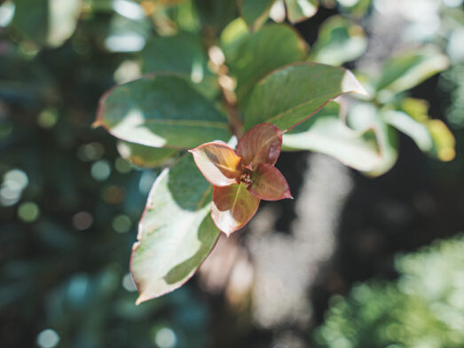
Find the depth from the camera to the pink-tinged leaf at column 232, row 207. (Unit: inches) 6.9 inches
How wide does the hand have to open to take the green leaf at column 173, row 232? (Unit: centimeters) 2.8 centimeters
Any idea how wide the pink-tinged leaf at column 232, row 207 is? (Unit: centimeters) 1.5 centimeters
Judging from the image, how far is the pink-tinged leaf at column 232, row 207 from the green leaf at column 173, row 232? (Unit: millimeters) 26 millimeters
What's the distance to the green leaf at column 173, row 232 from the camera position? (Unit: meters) 0.184 meters
